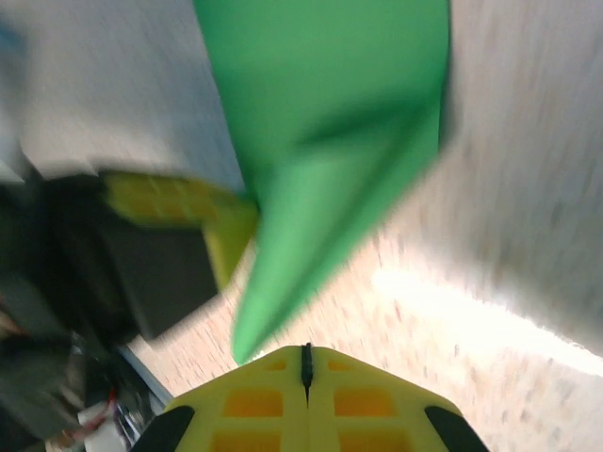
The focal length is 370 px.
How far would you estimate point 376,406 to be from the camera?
70 mm

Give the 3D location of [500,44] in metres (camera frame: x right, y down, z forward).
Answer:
(0.049, -0.046, 0.091)

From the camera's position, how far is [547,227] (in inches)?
3.65

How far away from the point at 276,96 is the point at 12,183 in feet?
0.345

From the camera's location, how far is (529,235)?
0.096m

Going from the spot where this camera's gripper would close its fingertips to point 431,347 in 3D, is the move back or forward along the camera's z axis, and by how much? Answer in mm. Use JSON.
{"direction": "forward", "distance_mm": 32}

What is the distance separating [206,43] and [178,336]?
208 mm

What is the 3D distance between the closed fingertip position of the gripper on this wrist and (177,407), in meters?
0.038

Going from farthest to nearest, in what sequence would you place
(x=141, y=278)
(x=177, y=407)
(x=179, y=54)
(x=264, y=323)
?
(x=179, y=54) → (x=264, y=323) → (x=141, y=278) → (x=177, y=407)

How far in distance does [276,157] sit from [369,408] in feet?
0.367

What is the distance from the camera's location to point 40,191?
0.421ft

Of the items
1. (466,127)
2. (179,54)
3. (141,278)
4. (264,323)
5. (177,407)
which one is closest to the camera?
(177,407)

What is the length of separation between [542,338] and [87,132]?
36.3 cm

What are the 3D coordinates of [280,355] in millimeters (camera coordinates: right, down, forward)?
(-5, 28, 83)

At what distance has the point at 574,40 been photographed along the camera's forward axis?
3.20 inches

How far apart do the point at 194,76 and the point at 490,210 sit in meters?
0.156

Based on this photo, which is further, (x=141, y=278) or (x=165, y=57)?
(x=165, y=57)

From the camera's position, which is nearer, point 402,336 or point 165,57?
point 402,336

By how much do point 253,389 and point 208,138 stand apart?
0.150 metres

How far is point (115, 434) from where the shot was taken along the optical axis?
48.6 centimetres

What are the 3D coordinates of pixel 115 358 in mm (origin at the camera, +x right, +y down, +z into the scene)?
(-208, 142, 405)

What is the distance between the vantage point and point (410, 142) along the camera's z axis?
11.1 cm

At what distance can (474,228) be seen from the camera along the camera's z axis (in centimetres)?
10.6

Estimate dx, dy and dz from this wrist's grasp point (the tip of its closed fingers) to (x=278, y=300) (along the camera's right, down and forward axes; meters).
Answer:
(-0.011, -0.007, 0.051)

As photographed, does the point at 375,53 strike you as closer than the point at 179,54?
Yes

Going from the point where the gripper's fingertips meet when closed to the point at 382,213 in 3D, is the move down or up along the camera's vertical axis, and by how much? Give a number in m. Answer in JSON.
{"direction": "up", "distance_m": 0.040}

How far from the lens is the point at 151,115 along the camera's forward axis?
0.231m
